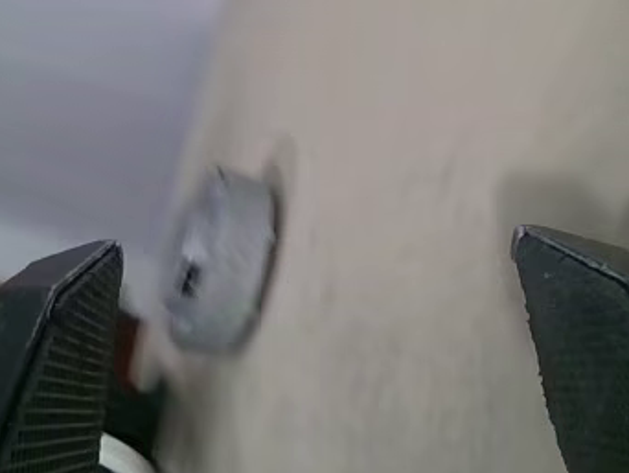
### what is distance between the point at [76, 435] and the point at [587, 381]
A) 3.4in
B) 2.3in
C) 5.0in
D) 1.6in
B) 2.3in

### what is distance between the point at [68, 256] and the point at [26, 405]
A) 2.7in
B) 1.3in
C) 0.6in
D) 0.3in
B) 1.3in

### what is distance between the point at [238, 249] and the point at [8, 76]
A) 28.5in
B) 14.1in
A) 28.5in

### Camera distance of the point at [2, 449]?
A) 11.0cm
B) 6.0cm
B) 6.0cm

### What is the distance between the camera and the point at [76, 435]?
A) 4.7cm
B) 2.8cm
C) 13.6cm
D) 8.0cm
D) 8.0cm

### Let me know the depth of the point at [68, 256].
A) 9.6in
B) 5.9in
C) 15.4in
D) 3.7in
D) 3.7in

